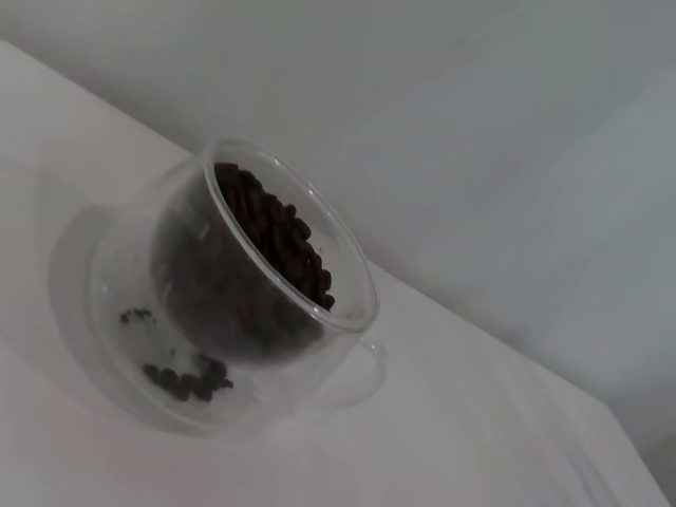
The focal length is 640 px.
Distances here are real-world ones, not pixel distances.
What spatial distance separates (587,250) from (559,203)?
0.275ft

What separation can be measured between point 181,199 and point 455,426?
0.292m

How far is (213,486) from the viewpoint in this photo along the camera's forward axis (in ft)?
0.770

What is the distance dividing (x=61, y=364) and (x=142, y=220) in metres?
0.102

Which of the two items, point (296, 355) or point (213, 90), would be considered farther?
point (213, 90)

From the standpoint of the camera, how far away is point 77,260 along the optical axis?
0.832 ft

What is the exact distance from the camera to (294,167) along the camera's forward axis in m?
0.435

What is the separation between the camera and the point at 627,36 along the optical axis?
0.442 m

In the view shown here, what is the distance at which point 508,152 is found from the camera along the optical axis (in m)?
0.485

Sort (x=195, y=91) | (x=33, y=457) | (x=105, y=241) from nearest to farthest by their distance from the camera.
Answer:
(x=33, y=457) → (x=105, y=241) → (x=195, y=91)

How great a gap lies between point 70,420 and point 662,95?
46.9cm

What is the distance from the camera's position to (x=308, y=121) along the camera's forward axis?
16.26 inches

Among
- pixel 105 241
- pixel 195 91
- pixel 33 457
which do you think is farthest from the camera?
pixel 195 91

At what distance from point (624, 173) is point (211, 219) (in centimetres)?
44.2

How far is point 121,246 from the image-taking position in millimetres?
280

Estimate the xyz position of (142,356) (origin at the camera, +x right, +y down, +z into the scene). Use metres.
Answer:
(-0.072, 0.038, 0.246)

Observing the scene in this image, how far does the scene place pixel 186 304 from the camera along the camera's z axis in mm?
214

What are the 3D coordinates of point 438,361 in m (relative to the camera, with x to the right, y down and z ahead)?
(0.082, 0.080, 0.489)

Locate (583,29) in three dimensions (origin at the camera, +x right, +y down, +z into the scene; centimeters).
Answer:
(16.6, -15.0, 42.7)

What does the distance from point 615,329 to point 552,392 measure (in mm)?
104

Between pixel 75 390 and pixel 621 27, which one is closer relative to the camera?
pixel 75 390

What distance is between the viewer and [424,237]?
524mm

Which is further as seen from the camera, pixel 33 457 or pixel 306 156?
pixel 306 156
